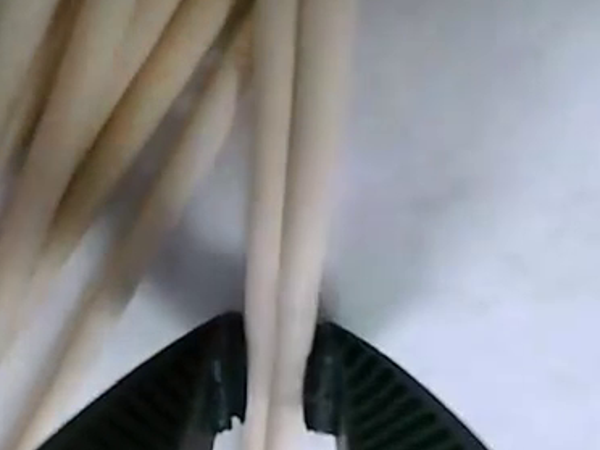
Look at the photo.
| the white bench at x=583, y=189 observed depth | 12 cm |
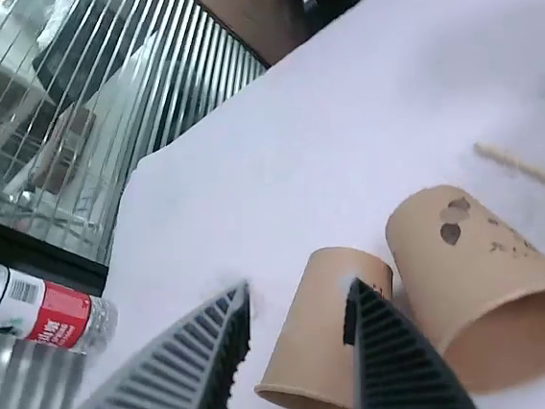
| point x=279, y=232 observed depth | 38 cm |
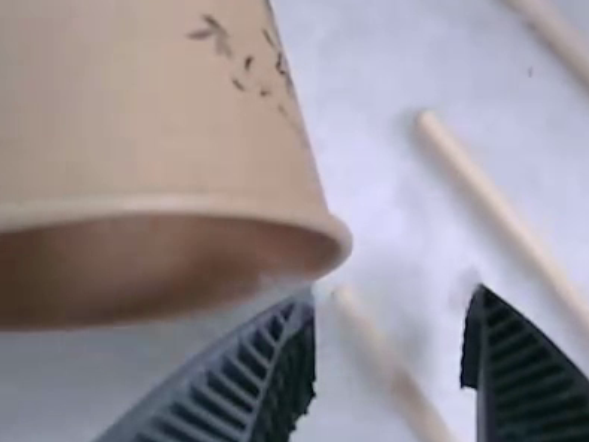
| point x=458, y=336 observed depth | 14 cm |
